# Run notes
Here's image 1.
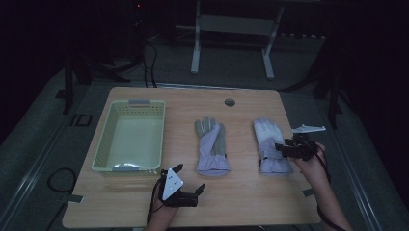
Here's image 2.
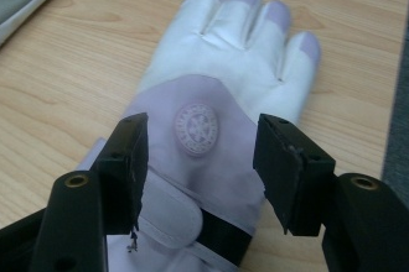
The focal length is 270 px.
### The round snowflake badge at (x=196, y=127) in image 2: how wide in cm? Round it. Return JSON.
{"estimate_cm": 2}

